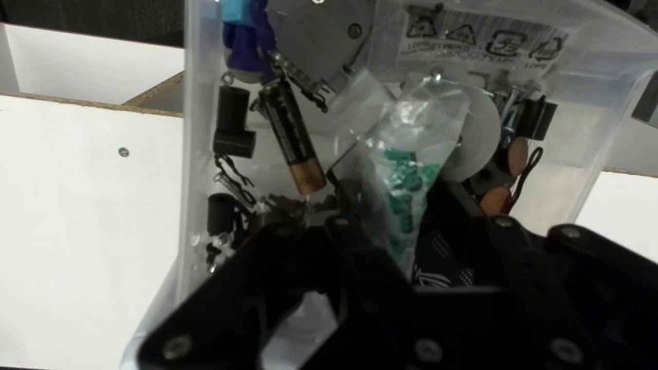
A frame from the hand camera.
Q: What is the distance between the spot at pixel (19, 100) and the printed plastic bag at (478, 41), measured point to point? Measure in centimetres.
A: Approx. 30.4 cm
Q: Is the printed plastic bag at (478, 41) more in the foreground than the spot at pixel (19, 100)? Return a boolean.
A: True
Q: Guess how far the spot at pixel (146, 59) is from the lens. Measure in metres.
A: Approx. 0.541 m
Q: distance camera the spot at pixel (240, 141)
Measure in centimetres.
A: Approx. 16.1 cm
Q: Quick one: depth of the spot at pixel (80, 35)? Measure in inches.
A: Approx. 20.7 in
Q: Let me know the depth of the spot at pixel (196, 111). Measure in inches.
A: Approx. 5.3 in
